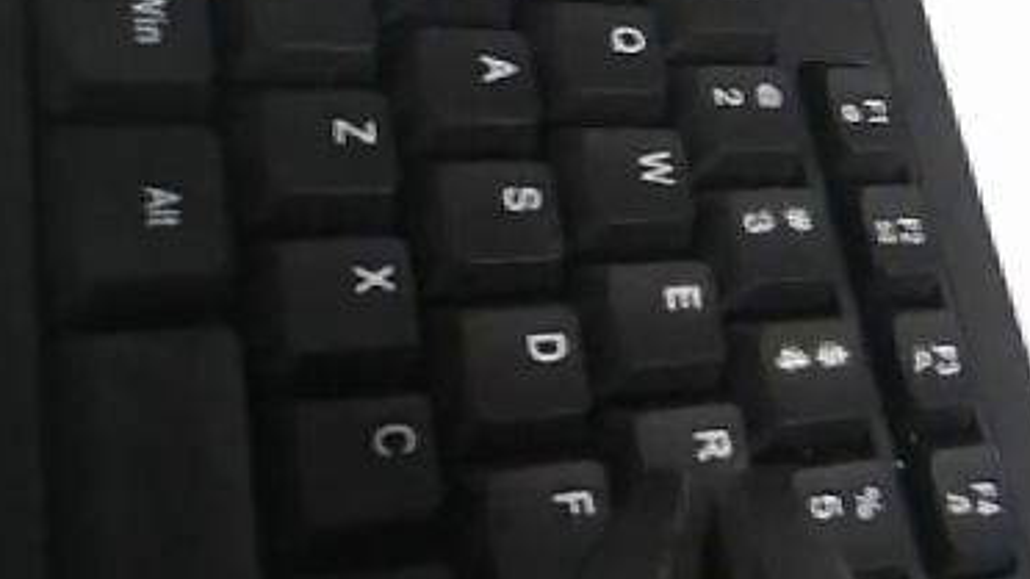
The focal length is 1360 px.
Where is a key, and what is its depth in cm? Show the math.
Pixel: (134, 195)
Opposite edges: (134, 131), (140, 319)
Size in pixels = √((140 - 134)² + (319 - 131)²) = 188 px
Real size ≈ 2.1 cm
Depth = focal length · real size / size in pixels = 1360 · 2.1 / 188 = 15.2 cm
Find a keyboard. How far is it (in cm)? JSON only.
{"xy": [350, 175], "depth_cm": 15.7}
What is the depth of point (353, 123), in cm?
16.0
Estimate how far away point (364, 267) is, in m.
0.154
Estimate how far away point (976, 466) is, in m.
0.177
